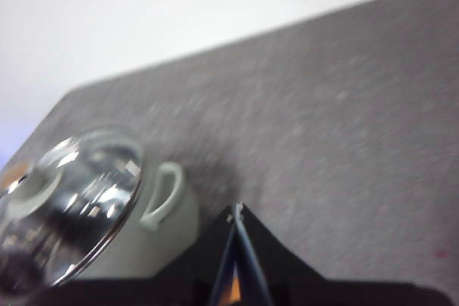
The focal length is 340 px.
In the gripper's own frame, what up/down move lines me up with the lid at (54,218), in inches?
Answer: 6.8 inches down
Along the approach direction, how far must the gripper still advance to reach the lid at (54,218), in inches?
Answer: 10.3 inches
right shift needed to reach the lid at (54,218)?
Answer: Nope
